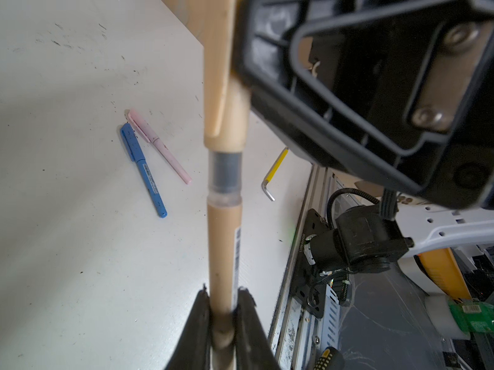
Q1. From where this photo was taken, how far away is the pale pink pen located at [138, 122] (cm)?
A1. 31.1 cm.

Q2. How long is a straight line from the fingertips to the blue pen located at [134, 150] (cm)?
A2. 24.4 cm.

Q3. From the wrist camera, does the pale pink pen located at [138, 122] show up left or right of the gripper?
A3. Left.

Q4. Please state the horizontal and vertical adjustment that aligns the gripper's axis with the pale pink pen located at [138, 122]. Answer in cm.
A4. Left 12.4 cm; up 2.6 cm.

